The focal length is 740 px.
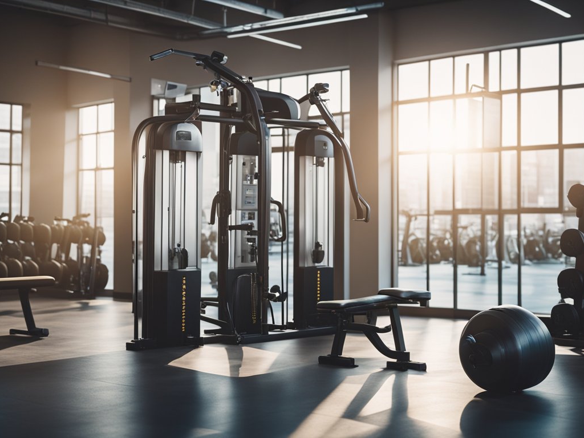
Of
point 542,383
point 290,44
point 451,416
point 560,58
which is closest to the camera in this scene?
point 451,416

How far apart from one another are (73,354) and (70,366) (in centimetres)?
66

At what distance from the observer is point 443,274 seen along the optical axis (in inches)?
384

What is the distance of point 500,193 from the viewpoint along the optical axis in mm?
9212

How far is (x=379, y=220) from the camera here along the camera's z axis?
31.7 feet

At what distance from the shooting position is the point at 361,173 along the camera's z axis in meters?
9.83

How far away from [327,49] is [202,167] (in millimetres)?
4206

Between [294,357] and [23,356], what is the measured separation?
226cm

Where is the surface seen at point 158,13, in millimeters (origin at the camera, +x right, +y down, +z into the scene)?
(-1731, -2657, 9691)

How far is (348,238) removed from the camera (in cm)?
989

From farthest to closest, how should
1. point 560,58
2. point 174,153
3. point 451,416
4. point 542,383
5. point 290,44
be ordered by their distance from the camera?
1. point 290,44
2. point 560,58
3. point 174,153
4. point 542,383
5. point 451,416

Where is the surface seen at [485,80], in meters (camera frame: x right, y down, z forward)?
(2.46, -1.76, 9.40)

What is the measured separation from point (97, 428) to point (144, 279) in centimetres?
290

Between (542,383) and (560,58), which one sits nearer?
(542,383)

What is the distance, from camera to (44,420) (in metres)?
4.04

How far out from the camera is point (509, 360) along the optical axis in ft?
15.0

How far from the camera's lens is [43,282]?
771 cm

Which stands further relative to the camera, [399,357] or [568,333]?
[568,333]

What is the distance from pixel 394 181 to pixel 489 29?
230cm

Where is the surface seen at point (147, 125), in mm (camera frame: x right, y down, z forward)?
(-1298, -838, 6725)

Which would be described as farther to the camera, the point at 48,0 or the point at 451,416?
the point at 48,0

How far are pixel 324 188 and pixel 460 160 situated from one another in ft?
8.72

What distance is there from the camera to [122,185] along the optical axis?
40.1ft
